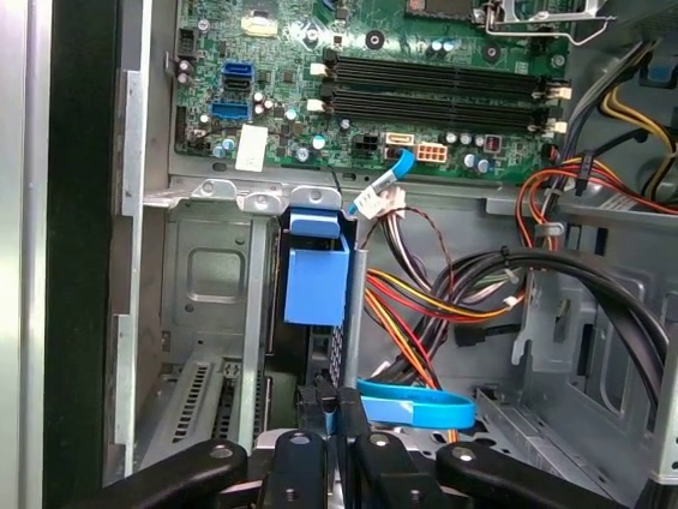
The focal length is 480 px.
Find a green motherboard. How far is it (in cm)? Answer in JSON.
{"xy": [337, 41], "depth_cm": 28.8}
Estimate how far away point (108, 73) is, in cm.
13.6
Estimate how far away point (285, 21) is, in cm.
28.6
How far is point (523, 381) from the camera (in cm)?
32.9
